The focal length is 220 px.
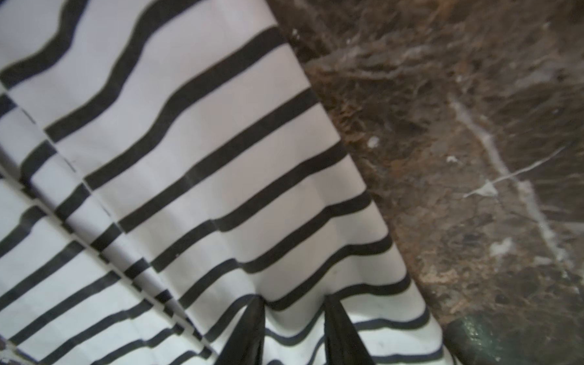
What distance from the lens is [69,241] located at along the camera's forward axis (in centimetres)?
9.3

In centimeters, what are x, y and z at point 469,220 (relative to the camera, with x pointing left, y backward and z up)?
(-7.0, -8.5, -1.4)

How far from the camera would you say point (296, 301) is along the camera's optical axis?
9.3cm

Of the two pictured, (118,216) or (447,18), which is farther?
(118,216)

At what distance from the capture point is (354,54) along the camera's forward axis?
7.0 centimetres

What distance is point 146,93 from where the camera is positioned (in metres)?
0.07

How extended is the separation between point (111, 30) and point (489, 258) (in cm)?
15.4

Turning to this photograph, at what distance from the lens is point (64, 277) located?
3.88 inches

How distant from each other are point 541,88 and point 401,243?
2.59 inches

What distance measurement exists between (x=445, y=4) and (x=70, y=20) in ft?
0.36

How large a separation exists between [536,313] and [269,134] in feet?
0.46

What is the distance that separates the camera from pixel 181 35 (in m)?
0.06

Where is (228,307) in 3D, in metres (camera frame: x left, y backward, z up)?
(0.029, -0.101, -0.054)

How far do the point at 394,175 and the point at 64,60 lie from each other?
11.4cm

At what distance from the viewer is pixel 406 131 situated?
0.250 ft

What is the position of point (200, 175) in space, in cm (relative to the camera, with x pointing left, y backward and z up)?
(3.3, -7.9, 0.2)

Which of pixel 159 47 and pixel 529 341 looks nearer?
pixel 159 47

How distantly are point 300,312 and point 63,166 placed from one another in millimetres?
108

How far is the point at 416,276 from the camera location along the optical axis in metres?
0.10

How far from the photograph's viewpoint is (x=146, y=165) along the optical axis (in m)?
0.08
